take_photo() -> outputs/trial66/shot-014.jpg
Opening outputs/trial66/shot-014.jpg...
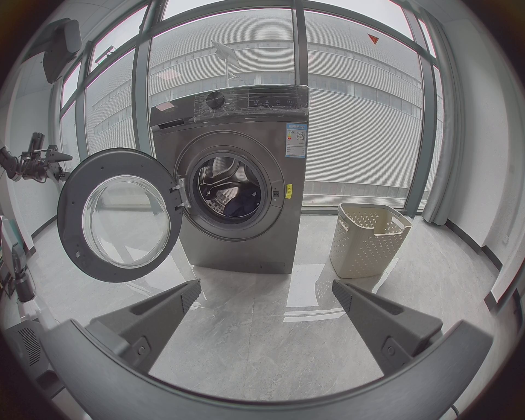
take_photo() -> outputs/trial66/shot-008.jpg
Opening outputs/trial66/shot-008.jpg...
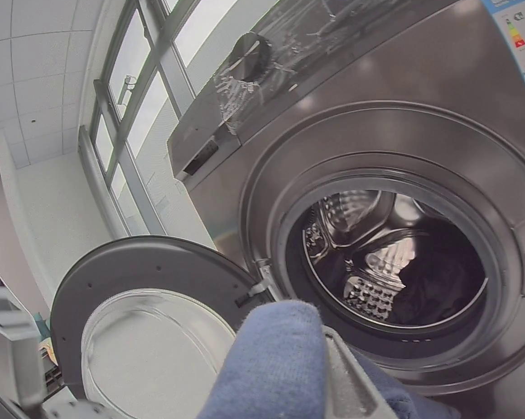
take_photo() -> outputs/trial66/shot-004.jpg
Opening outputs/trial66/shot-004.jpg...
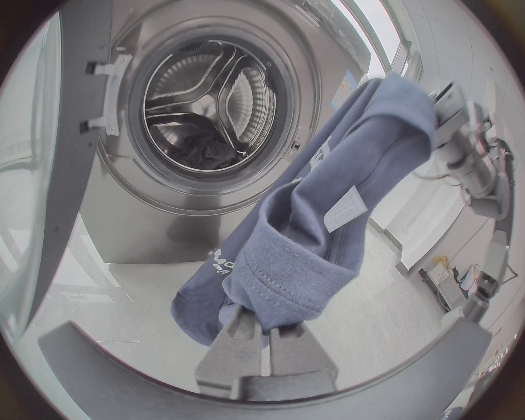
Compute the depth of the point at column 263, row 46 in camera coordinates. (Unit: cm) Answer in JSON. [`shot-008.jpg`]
{"estimate_cm": 23.9}
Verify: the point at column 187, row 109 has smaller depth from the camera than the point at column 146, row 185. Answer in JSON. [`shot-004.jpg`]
{"estimate": false}
